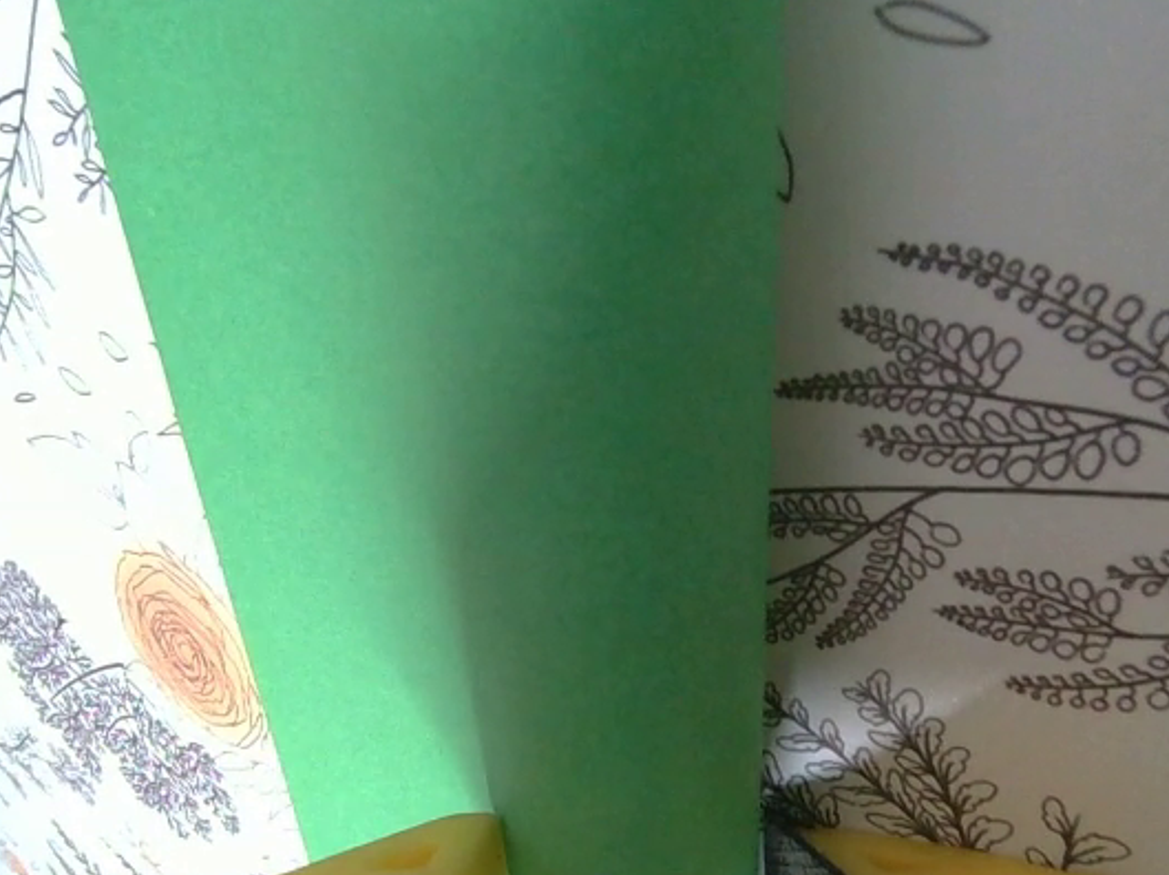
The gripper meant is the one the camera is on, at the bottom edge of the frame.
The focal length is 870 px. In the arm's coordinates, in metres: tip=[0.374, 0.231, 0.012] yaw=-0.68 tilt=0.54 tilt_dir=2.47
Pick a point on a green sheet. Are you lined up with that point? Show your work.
Green sheet: pixel (454, 230)
Going straight down, the gripper lands at: (664, 847)
Offset right in the image ≈ -0.016 m
Offset up in the image ≈ 0.064 m
Image right, in the arm's axes = (cos(yaw), sin(yaw)) = (cos(-0.68), sin(-0.68)) = (0.778, -0.629)
Image up, in the arm's axes = (-sin(yaw), cos(yaw)) = (0.629, 0.778)
Move = offset right * image right + offset up * image up = -0.016 * (0.778, -0.629) + 0.064 * (0.629, 0.778) = (0.028, 0.060) m
Target = tip + move = (0.374, 0.231) + (0.028, 0.060) = (0.402, 0.291) m
Length of the move = sqrt(0.028^2 + 0.060^2) = 0.066 m
Lined up (within 0.02 m)? 0.066 >= 0.02, so no
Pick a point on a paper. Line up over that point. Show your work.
Paper: pixel (1061, 502)
Going straight down, the gripper lands at: (664, 847)
Offset right in the image ≈ 0.031 m
Offset up in the image ≈ 0.047 m
Image right, in the arm's axes = (cos(yaw), sin(yaw)) = (cos(-0.68), sin(-0.68)) = (0.778, -0.629)
Image up, in the arm's axes = (-sin(yaw), cos(yaw)) = (0.629, 0.778)
Move = offset right * image right + offset up * image up = 0.031 * (0.778, -0.629) + 0.047 * (0.629, 0.778) = (0.054, 0.017) m
Target = tip + move = (0.374, 0.231) + (0.054, 0.017) = (0.428, 0.248) m
Length of the move = sqrt(0.054^2 + 0.017^2) = 0.057 m
Lined up to begin with (within 0.02 m)? 0.057 >= 0.02, so no
